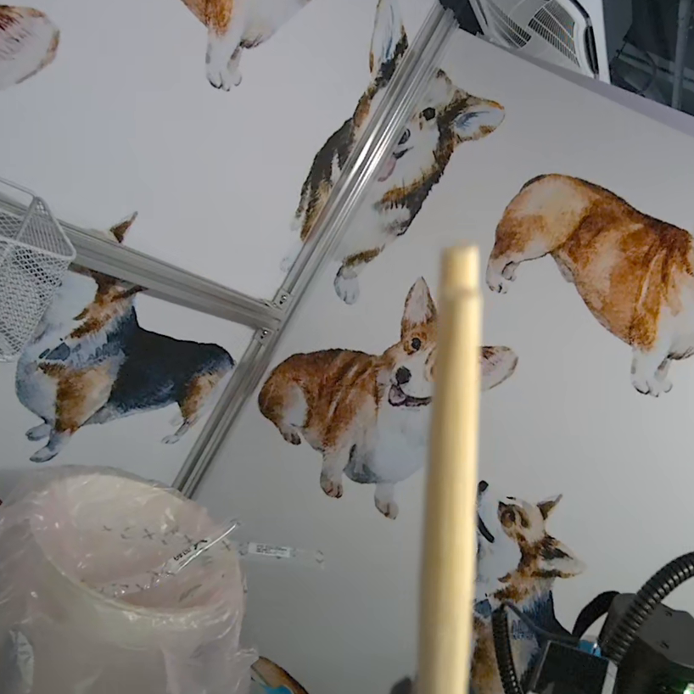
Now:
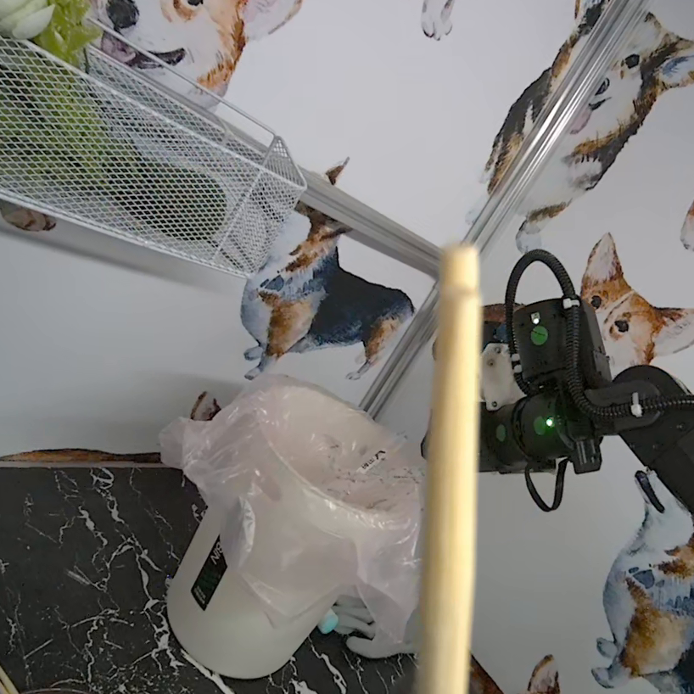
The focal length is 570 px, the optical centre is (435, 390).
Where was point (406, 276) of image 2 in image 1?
[220, 328]
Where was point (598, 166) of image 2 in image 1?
[407, 213]
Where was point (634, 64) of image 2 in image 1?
[430, 117]
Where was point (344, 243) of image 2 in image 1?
[141, 301]
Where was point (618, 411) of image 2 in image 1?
moved
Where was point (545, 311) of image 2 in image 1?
moved
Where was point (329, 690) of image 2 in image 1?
out of view
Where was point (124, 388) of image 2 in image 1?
out of view
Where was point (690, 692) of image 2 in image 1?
out of view
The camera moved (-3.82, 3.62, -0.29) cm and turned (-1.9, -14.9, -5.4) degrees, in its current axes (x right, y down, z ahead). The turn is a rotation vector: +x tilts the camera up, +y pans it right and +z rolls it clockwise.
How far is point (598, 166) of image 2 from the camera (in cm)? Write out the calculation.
Same point in image 1: (407, 213)
Lens distortion: small, but non-square pixels can throw off triangulation
Depth by eye ~ 86.7 cm
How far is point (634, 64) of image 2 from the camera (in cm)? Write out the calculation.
Same point in image 1: (430, 117)
Lens distortion: small, but non-square pixels can throw off triangulation
Depth by eye ~ 85.1 cm
